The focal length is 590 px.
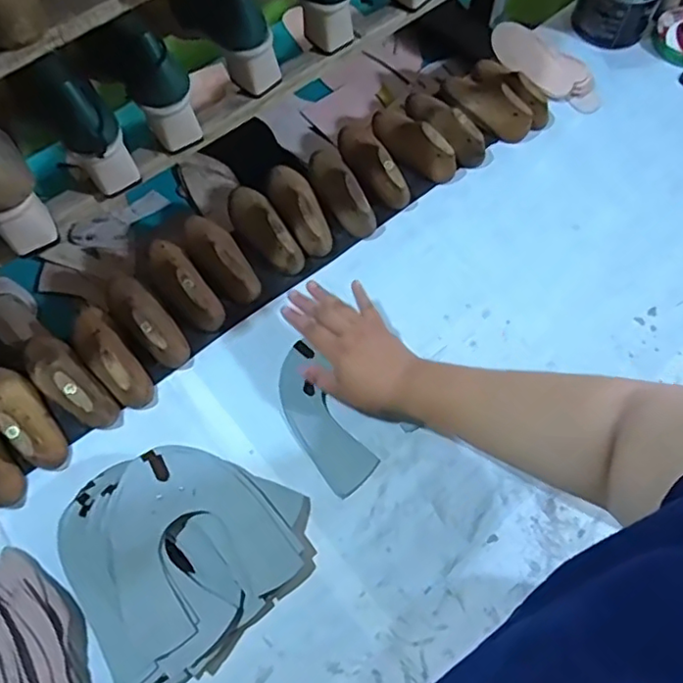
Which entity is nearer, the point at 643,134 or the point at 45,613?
the point at 45,613

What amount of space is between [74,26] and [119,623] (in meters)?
0.52

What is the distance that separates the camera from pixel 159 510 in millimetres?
574

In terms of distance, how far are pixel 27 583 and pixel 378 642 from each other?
1.134 feet

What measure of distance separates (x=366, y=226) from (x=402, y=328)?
0.448 feet

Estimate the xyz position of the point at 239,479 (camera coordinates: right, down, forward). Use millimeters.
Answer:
(-101, 139, 602)

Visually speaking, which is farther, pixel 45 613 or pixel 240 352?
pixel 240 352

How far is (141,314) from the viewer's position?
659 mm

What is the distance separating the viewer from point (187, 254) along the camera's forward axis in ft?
2.40

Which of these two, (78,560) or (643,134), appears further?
(643,134)

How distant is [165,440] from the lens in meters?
0.67

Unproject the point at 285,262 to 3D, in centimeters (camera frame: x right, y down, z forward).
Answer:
(-6.5, -9.4, 70.4)

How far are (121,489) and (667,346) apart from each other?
0.62 metres

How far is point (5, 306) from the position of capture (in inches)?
30.52

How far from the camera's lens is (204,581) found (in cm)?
58.6

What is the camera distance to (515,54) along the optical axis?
804 millimetres

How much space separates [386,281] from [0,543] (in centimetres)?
49.8

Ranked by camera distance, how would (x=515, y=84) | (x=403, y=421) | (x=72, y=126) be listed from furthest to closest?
(x=515, y=84)
(x=403, y=421)
(x=72, y=126)

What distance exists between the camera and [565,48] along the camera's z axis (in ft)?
2.71

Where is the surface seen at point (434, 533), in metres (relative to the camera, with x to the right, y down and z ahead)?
(0.099, 0.203, 0.618)

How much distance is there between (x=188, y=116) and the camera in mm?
650

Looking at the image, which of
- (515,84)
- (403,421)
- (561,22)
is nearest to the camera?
(403,421)

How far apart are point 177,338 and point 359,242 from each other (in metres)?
0.25
